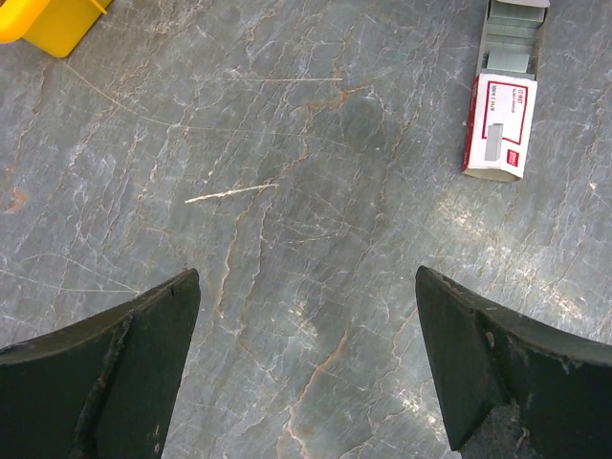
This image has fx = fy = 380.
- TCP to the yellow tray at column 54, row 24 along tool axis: 19.4 centimeters
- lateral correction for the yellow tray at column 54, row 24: Left: 17.5 centimeters
